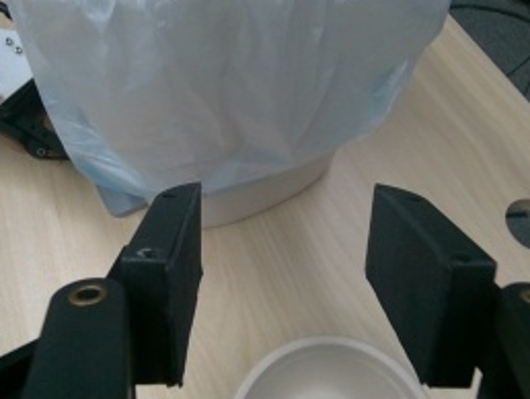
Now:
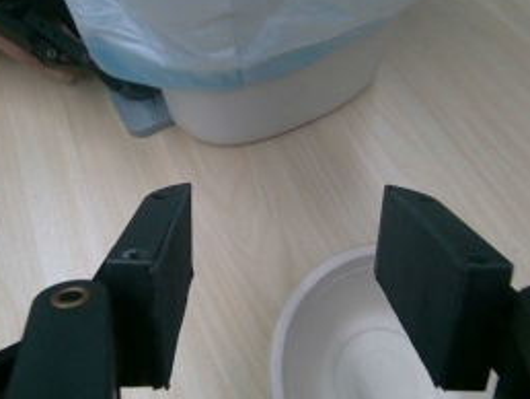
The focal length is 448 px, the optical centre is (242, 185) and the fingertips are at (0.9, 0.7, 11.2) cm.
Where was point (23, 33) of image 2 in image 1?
[16, 136]
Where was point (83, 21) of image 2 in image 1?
[70, 147]
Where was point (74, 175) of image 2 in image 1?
[60, 253]
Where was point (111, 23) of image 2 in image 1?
[95, 151]
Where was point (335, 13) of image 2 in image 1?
[281, 159]
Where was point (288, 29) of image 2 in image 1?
[242, 171]
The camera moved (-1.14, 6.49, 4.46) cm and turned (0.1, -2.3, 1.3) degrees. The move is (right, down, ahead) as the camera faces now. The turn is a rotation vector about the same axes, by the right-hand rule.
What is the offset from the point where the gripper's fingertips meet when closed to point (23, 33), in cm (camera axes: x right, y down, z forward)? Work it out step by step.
Match in image 1: (16, 136)
Lens distortion: small
With the camera's turn undone = (16, 136) rotated by (-0.1, 2.3, -1.3) degrees = (37, 143)
Disparity in y = 143 - 33 = 110 px
Pixels from centre = 143 - 185 = -42 px
Depth = (focal length * move down - pixels from centre * move ahead) / disparity = (448 * 6.49 - (-42) * 4.46) / 110 = (2907.52 - (-187.32)) / 110 = 3094.84 / 110 = 28.1 cm
Right of the camera = (x - centre x) * depth / focal length = (23 - 242) * 28.1 / 448 = -13.7 cm
Down from the camera = (y - centre y) * depth / focal length = (33 - 185) * 28.1 / 448 = -9.5 cm
Offset = (right, down, depth) - fingertips = (-13.7, -9.5, 28.1) - (0.9, 0.7, 11.2) = (-14.6, -10.2, 16.9) cm
Between the fingers? no
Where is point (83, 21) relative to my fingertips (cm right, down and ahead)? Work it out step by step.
Match in image 1: (70, 147)
Lens distortion: small
With the camera's turn undone = (70, 147) rotated by (-0.1, 2.3, -1.3) degrees = (90, 152)
Disparity in y = 152 - 21 = 131 px
Pixels from centre = 152 - 185 = -33 px
Depth = (focal length * move down - pixels from centre * move ahead) / disparity = (448 * 6.49 - (-33) * 4.46) / 131 = (2907.52 - (-147.18)) / 131 = 3054.7 / 131 = 23.3 cm
Right of the camera = (x - centre x) * depth / focal length = (83 - 242) * 23.3 / 448 = -8.3 cm
Down from the camera = (y - centre y) * depth / focal length = (21 - 185) * 23.3 / 448 = -8.5 cm
Offset = (right, down, depth) - fingertips = (-8.3, -8.5, 23.3) - (0.9, 0.7, 11.2) = (-9.2, -9.2, 12.1) cm
Between the fingers? no
